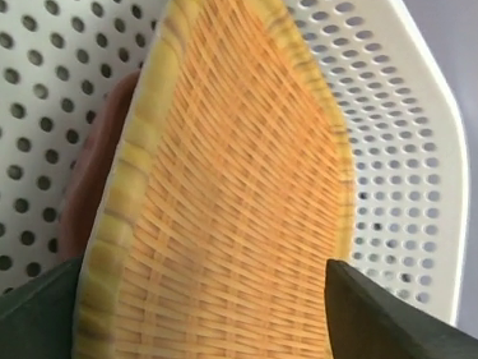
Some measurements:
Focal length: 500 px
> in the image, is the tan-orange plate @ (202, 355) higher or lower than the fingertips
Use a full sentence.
The tan-orange plate @ (202, 355) is lower in the image.
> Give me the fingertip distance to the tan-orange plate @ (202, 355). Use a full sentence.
From the fingertips, the distance to the tan-orange plate @ (202, 355) comes to 66 millimetres.
